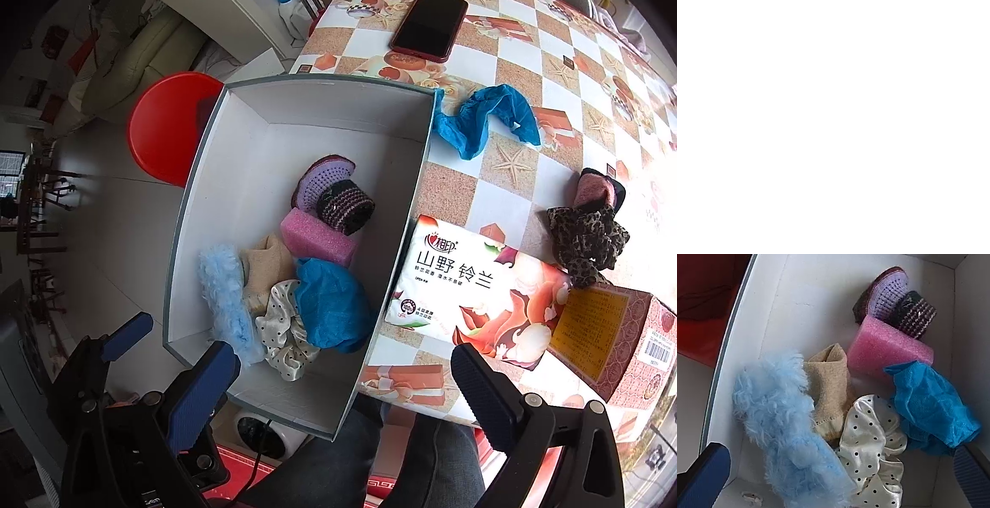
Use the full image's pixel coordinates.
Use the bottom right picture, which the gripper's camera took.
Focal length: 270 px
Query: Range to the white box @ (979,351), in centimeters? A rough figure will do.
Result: 21
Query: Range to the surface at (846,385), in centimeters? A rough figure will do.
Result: 23
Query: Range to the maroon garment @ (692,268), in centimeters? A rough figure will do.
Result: 51
